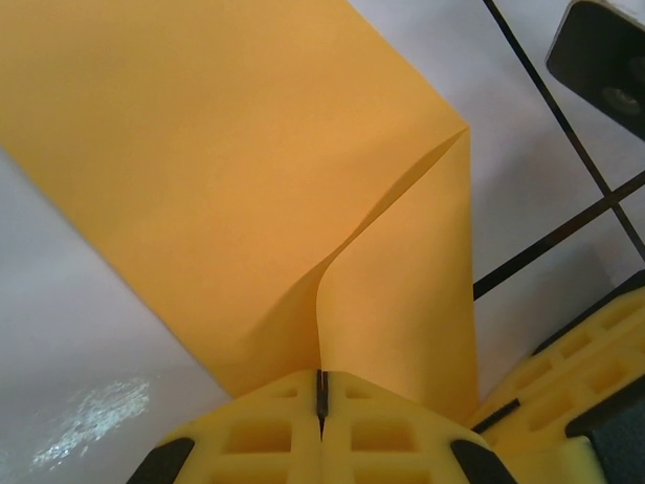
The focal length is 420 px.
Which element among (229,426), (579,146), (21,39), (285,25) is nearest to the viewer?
(229,426)

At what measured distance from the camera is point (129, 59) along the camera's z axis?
103 millimetres

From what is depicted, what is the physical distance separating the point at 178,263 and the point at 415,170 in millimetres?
69

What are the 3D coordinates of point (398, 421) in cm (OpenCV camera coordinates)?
(1.3, 3.1, 7.0)

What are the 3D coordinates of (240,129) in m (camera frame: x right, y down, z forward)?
(-0.021, -0.029, 0.107)

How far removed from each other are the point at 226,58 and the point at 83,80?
0.036m

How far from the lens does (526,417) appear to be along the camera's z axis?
85 mm

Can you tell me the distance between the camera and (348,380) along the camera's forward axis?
0.279 ft

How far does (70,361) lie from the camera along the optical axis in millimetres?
86

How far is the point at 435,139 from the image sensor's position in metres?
0.122

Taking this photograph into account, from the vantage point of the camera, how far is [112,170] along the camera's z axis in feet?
0.315

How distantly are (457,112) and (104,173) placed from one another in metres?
0.100

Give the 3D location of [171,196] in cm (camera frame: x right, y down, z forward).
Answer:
(-3.6, -1.1, 9.8)

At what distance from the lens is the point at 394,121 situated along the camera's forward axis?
12.0 centimetres

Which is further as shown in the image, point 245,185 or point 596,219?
point 596,219

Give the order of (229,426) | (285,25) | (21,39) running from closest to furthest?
(229,426)
(21,39)
(285,25)

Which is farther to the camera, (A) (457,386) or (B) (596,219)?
(B) (596,219)

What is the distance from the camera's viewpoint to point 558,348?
10.4 cm

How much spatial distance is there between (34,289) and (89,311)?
0.48 inches

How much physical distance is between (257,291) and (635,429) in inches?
2.93

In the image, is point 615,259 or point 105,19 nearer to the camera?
point 105,19

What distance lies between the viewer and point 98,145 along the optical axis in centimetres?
9.6

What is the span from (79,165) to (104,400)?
53mm
